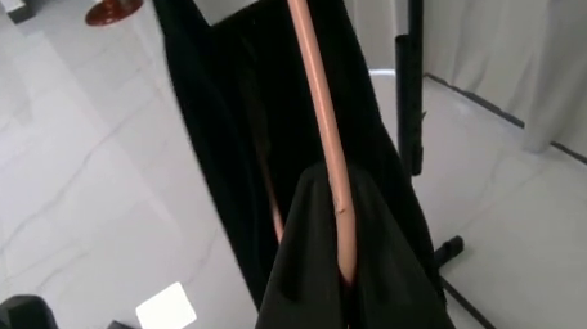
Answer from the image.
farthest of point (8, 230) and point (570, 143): point (8, 230)
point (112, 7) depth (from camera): 9.7 ft
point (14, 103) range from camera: 7.7 ft
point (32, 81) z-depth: 8.1 ft
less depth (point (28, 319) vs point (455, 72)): point (28, 319)
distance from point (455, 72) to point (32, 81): 7.7 ft
